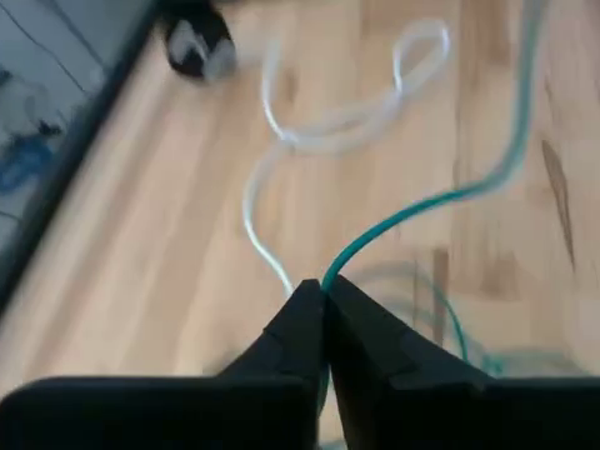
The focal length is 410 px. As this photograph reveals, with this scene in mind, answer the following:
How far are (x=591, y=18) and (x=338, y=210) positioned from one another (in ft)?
0.857

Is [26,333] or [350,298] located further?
[26,333]

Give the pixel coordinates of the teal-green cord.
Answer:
(431,205)

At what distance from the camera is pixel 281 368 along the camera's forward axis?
60 mm

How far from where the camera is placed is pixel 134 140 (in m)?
0.412

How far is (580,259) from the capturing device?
0.806 ft

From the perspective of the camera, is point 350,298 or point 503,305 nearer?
point 350,298

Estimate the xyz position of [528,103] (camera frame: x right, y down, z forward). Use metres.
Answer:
(0.172, -0.092, 0.310)

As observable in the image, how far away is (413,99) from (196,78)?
0.219 m

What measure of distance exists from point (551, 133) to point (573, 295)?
12.2 cm

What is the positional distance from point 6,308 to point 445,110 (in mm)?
410

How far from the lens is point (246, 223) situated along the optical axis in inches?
12.57

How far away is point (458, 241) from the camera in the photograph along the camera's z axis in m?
0.271

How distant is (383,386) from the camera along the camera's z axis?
61 millimetres

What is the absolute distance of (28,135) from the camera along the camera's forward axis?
1808 millimetres

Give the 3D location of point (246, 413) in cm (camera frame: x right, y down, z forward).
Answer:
(-0.5, 1.6, 3.4)

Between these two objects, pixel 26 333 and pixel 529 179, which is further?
pixel 26 333

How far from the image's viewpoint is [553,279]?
0.801 ft
